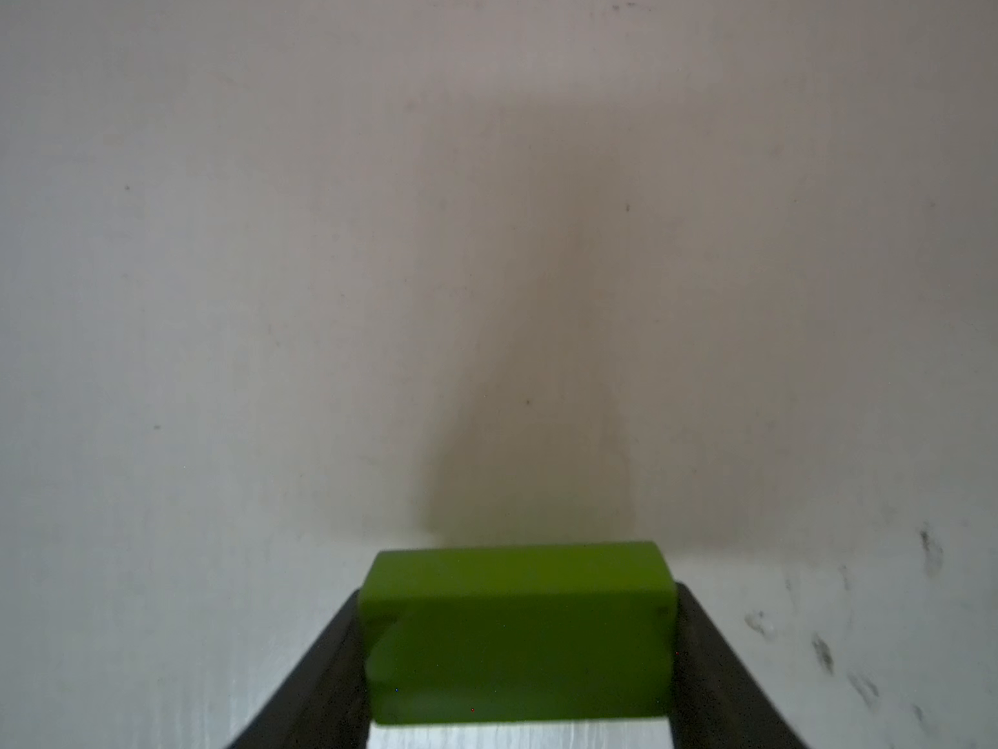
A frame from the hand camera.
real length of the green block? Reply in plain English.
The object referred to as the green block is roughly 6 cm long.
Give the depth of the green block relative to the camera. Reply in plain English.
In this image, the depth of the green block is roughly 8 cm.
